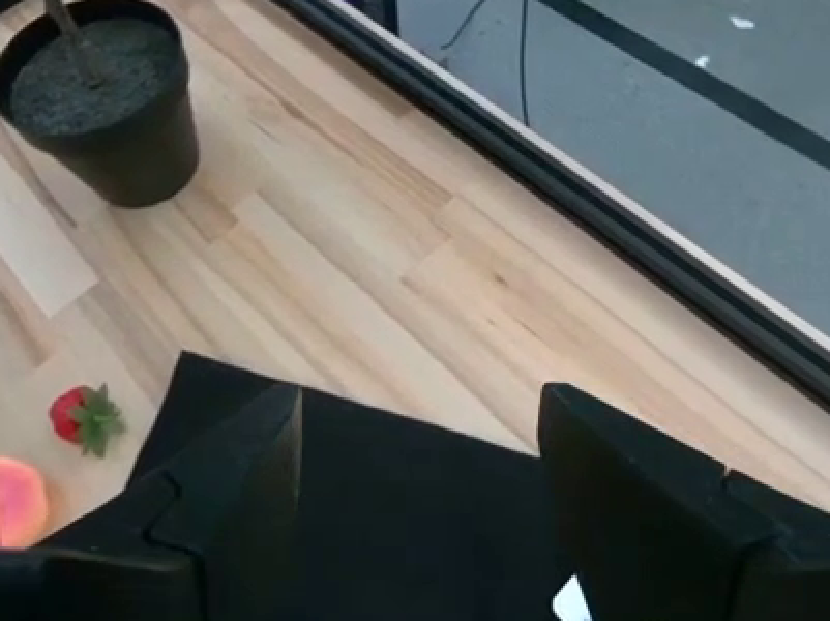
<question>Scanning sideways across the image, starting from which edge, left or right, would the dark plant pot seen at (131, 156) turn up later?</question>
<answer>right</answer>
<question>Plotting raw top-origin pixel (x, y) centers on a standard y-up chart, which point sits nearer the chart's bottom, the potted plant or the strawberry seen at (85, 421)?</question>
<answer>the potted plant</answer>
